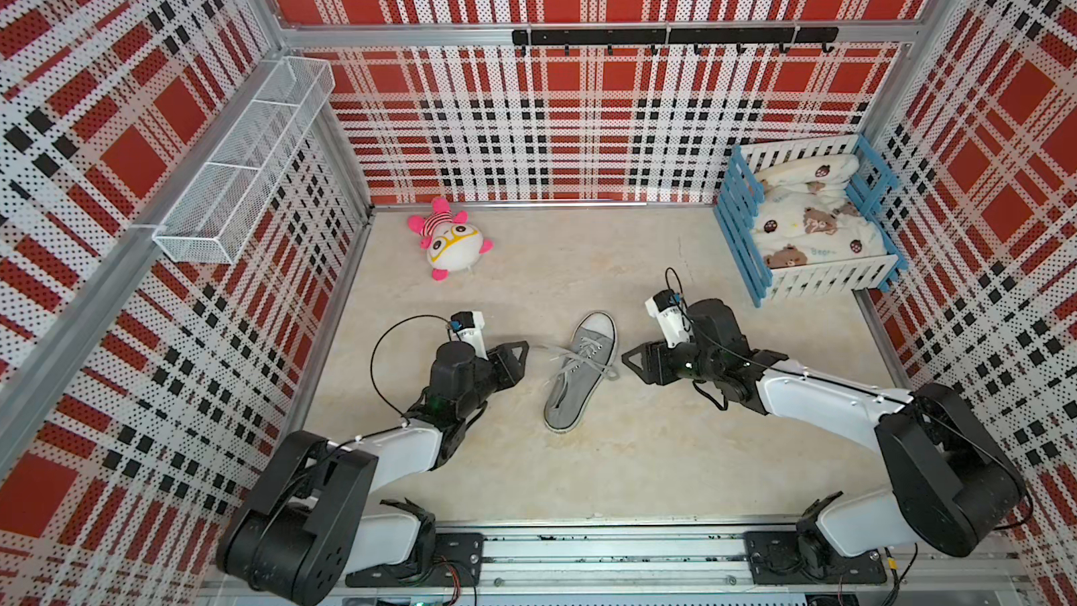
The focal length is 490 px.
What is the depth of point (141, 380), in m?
0.639
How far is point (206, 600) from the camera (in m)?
0.730
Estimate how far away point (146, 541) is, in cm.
64.4
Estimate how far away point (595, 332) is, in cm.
96.8
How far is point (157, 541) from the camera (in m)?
0.660
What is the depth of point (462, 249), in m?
1.071
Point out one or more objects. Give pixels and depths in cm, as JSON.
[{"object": "grey canvas sneaker", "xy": [594, 342], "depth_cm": 94.4}, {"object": "grey shoelace", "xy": [587, 350], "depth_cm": 92.9}, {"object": "white pink plush toy", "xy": [450, 242], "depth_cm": 106.0}, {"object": "blue white slatted crate", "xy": [788, 284], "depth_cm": 102.1}, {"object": "white wire mesh basket", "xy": [203, 226], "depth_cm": 68.9}, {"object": "white printed cloth bundle", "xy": [805, 214], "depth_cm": 106.4}]
